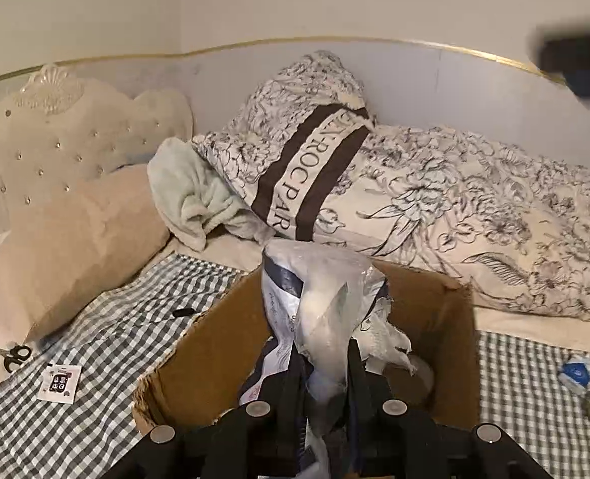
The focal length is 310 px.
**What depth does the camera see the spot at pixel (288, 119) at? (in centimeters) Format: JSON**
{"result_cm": 64.1}

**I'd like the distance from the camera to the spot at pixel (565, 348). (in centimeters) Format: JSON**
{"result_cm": 34.9}

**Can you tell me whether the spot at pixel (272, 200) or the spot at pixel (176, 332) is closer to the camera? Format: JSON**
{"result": "spot at pixel (176, 332)"}

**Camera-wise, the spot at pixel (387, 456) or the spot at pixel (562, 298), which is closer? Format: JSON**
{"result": "spot at pixel (387, 456)"}

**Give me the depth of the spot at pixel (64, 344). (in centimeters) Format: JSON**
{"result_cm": 36.5}

